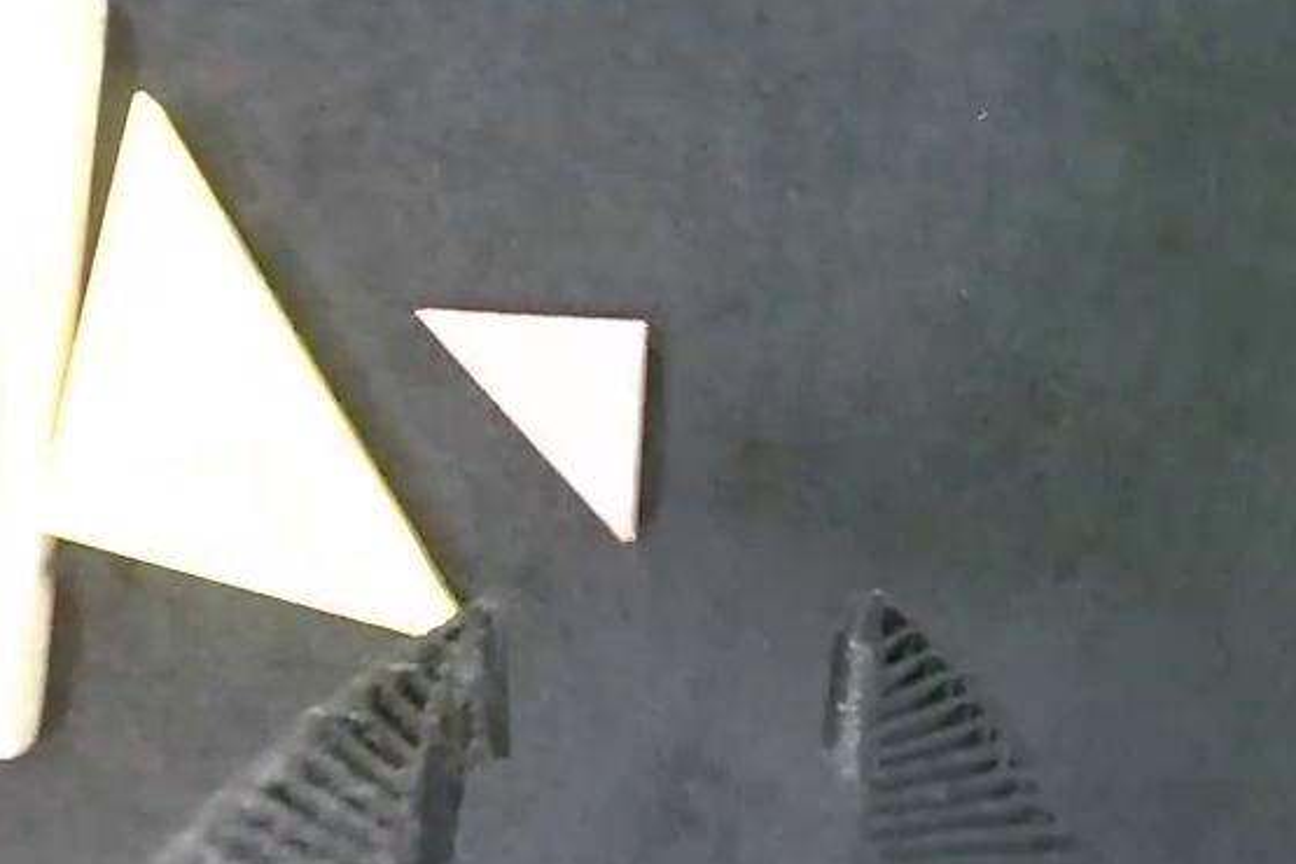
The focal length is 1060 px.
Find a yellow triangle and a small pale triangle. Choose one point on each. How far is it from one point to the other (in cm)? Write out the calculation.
Yellow triangle: pixel (201, 444), depth ≈ 16.9 cm
Small pale triangle: pixel (561, 400), depth ≈ 17.1 cm
Offset across the image ≈ 5.8 cm
Depth offset = 17.1 - 16.9 = 0.2 cm
Total distance = sqrt(offset across the image^2 + depth offset^2) = sqrt(5.8^2 + 0.2^2) = 5.8 cm
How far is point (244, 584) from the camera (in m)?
0.172
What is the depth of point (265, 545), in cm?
17.1
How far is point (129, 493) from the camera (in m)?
0.169
